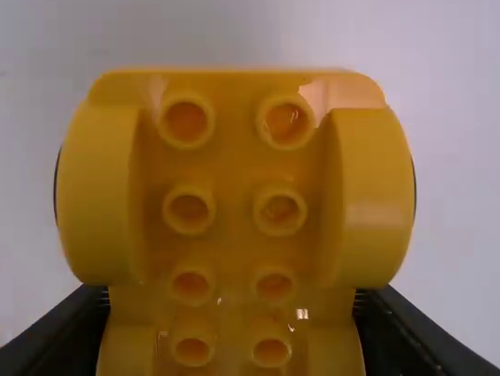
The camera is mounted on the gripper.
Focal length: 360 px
Q: The small yellow plastic block: lateral and vertical shift needed to align the TCP, in cm? Reply in plain English.
A: Move 0.0 centimetres right and 3.6 centimetres up to align with the small yellow plastic block.
